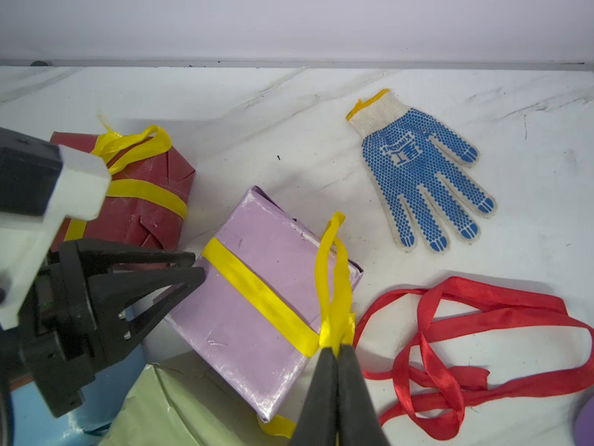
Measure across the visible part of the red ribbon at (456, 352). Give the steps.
Real size ≈ 20.0 cm
Edges: (377, 380), (567, 313)
Size in pixels = √((567 − 377)² + (380 − 313)²) = 201 px
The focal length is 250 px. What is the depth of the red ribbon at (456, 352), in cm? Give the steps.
Distance = focal length × real size / size in pixels = 250 × 20.0 / 201 = 24.9 cm
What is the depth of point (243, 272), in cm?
22.5
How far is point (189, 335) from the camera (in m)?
0.213
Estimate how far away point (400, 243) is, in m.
0.300
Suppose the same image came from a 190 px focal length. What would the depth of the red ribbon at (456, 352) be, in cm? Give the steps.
Distance = focal length × real size / size in pixels = 190 × 20.0 / 201 = 18.9 cm
